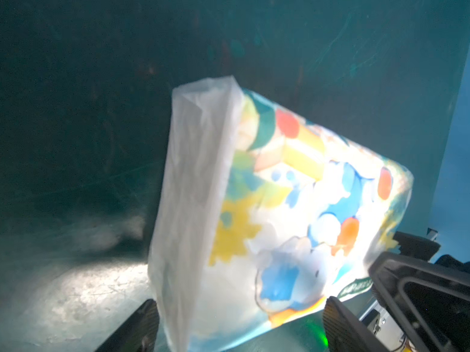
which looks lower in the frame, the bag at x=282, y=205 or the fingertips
the fingertips
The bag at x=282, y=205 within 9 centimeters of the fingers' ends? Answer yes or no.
yes
